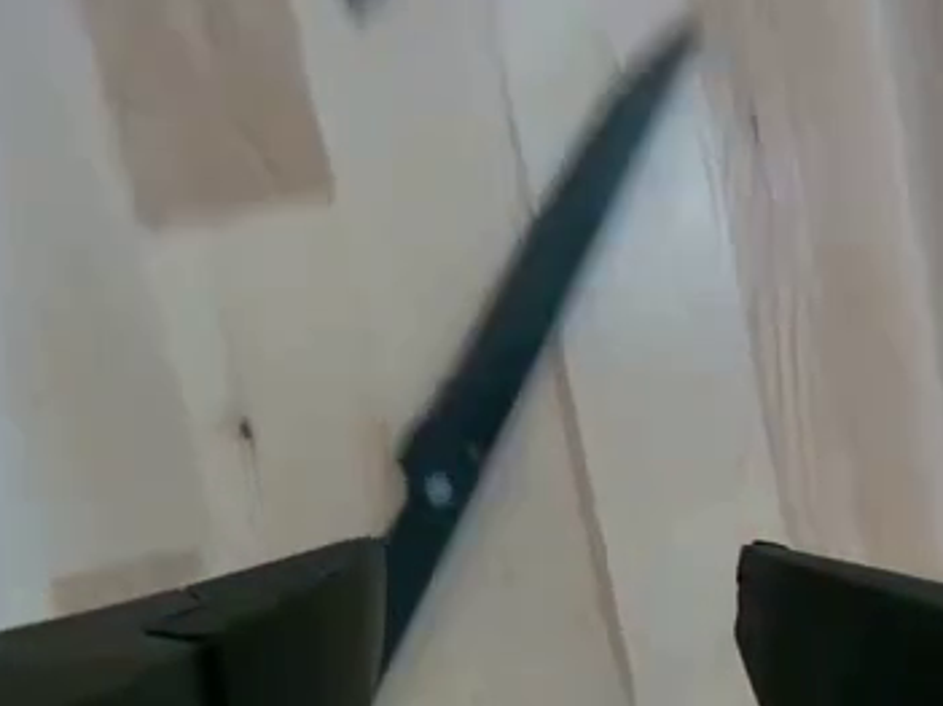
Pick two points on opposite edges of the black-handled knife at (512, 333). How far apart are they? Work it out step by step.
True size ~ 1.6 cm
Edge pixels: (481, 319), (542, 348)
Apparent size = sqrt((542 - 481)**2 + (348 - 319)**2) = 68 px
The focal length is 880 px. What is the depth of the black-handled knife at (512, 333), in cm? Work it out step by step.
Distance = focal length * true size / apparent size = 880 * 1.6 / 68 = 20.7 cm
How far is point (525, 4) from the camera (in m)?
0.197
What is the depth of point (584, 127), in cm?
20.1
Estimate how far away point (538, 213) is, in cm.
20.2
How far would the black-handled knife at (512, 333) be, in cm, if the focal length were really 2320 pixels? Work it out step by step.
Distance = focal length * true size / apparent size = 2320 * 1.6 / 68 = 54.6 cm
